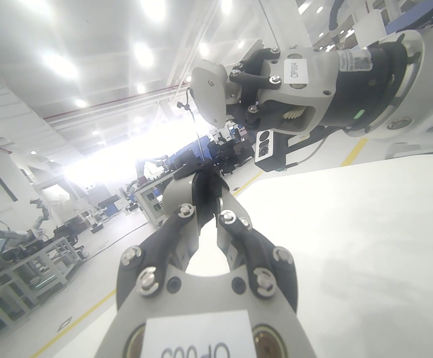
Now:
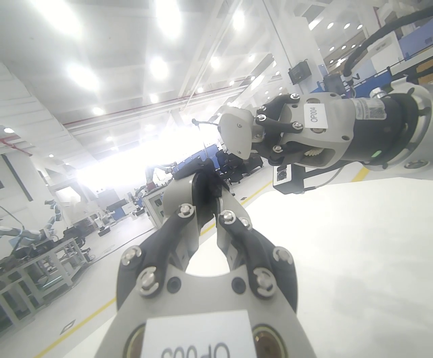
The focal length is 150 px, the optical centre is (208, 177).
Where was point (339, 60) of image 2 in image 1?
[328, 47]
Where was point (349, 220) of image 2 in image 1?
[337, 203]
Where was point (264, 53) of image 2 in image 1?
[254, 39]
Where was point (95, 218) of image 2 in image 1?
[87, 215]
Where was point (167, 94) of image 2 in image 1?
[155, 84]
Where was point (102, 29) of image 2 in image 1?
[78, 11]
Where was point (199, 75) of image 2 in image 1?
[187, 63]
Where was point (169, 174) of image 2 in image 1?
[161, 167]
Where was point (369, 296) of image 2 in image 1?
[356, 277]
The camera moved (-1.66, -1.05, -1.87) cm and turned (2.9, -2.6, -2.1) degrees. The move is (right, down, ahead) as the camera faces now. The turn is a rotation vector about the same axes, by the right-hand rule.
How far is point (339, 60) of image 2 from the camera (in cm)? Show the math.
Same point in image 1: (328, 47)
Lens distortion: small
Without the rotation = (328, 47) rotated by (-2.9, 2.6, 2.1) degrees = (339, 60)
Parallax in x = 339 - 339 = 0 px, too small to triangulate
Depth by eye: about 575.7 cm
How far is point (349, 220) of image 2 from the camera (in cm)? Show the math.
Same point in image 1: (337, 203)
Lens distortion: small
Without the rotation = (337, 203) rotated by (-2.9, 2.6, 2.1) degrees = (350, 217)
Parallax in y = 217 - 220 = -3 px, too small to triangulate
Depth by eye: about 38.8 cm
